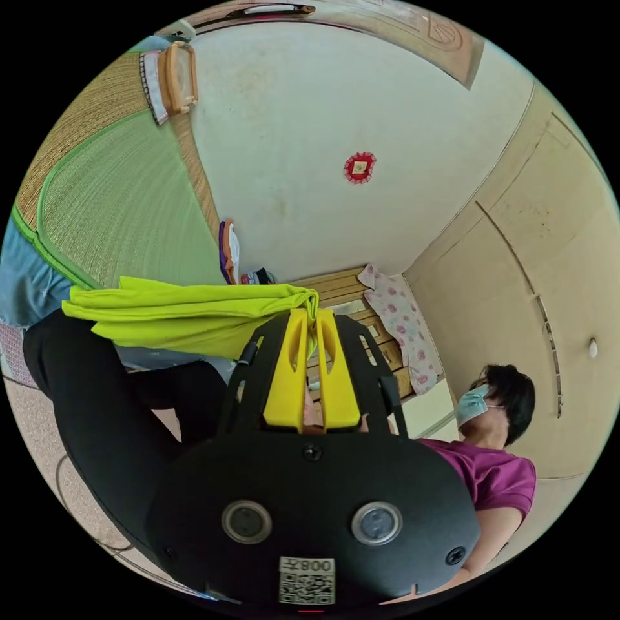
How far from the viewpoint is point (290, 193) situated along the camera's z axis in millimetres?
1545

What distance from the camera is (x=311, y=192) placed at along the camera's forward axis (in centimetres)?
159.2

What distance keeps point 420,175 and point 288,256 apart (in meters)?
2.047

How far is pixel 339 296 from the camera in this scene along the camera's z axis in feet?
9.825

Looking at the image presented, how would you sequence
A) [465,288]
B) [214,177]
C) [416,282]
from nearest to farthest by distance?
[214,177] → [465,288] → [416,282]

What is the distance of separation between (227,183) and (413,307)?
3.242 meters

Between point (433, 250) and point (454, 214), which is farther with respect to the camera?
point (433, 250)

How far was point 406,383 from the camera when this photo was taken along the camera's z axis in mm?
2519

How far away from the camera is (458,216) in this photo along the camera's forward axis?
2246 mm

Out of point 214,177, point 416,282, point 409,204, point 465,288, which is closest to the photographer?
point 214,177

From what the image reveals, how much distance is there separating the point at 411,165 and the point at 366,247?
4.692 feet

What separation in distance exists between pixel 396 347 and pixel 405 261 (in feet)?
6.222

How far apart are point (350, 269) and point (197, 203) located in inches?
105.08

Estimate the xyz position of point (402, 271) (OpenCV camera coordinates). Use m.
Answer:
(2.063, -0.986, 3.792)

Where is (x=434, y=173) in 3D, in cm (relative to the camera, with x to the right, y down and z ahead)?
(150.7, -174.7, 151.4)

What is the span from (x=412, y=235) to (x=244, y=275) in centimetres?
278.2

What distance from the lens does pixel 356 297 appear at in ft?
9.805

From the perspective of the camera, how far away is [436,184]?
168.4 cm

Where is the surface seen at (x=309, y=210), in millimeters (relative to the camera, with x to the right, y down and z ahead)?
(-41, -1147, 1804)

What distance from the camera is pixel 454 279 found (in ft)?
8.712

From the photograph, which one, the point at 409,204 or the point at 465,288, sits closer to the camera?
the point at 409,204

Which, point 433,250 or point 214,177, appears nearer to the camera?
point 214,177

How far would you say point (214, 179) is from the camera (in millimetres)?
1163
